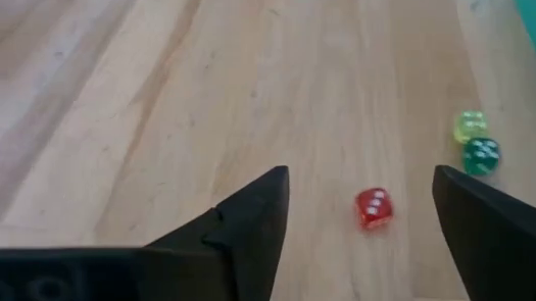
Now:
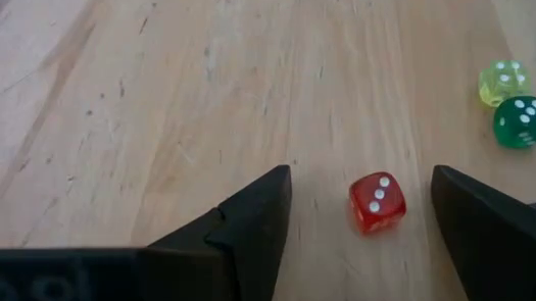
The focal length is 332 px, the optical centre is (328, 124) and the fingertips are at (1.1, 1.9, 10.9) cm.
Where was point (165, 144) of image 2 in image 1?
[225, 163]
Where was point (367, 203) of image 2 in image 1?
[367, 207]
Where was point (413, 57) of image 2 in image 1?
[406, 101]
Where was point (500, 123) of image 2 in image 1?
[466, 156]
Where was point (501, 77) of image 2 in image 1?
[467, 123]
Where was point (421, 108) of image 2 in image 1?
[410, 141]
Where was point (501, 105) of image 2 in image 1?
[468, 143]
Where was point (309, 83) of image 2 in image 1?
[329, 120]
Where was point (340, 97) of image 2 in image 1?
[351, 132]
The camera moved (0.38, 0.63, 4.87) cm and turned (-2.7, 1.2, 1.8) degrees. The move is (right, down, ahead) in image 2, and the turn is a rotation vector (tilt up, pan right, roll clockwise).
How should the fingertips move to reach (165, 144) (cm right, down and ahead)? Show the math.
Match in image 1: (225, 163)
Lens distortion: small
Without the rotation = (225, 163) rotated by (2.7, -1.2, -1.8) degrees = (219, 151)
Shift in x = 219 - 165 = 54 px
Pixels from centre = 219 - 328 = -109 px
Depth = (focal length * move right - pixels from centre * move ahead) / shift = (332 * 0.38 - (-109) * 4.87) / 54 = (126.16 - (-530.83)) / 54 = 656.99 / 54 = 12.2 cm
Right of the camera = (x - centre x) * depth / focal length = (165 - 328) * 12.2 / 332 = -6.0 cm
Down from the camera = (y - centre y) * depth / focal length = (144 - 124) * 12.2 / 332 = 0.7 cm
Offset = (right, down, depth) - fingertips = (-6.0, 0.7, 12.2) - (1.1, 1.9, 10.9) = (-7.1, -1.2, 1.3) cm
Would closing now pinch that exact spot? no
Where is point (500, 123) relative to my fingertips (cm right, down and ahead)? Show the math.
Match in image 1: (466, 156)
Lens distortion: small
Without the rotation = (466, 156) rotated by (2.7, -1.2, -1.8) degrees = (458, 136)
Shift in x = 458 - 500 = -42 px
Pixels from centre = 458 - 328 = 130 px
Depth = (focal length * move right - pixels from centre * move ahead) / shift = (332 * 0.38 - 130 * 4.87) / (-42) = (126.16 - 633.1) / (-42) = -506.94 / (-42) = 12.1 cm
Right of the camera = (x - centre x) * depth / focal length = (500 - 328) * 12.1 / 332 = 6.3 cm
Down from the camera = (y - centre y) * depth / focal length = (123 - 124) * 12.1 / 332 = 0.0 cm
Offset = (right, down, depth) - fingertips = (6.3, 0.0, 12.1) - (1.1, 1.9, 10.9) = (5.2, -1.9, 1.2) cm
Would closing now pinch that exact spot? no
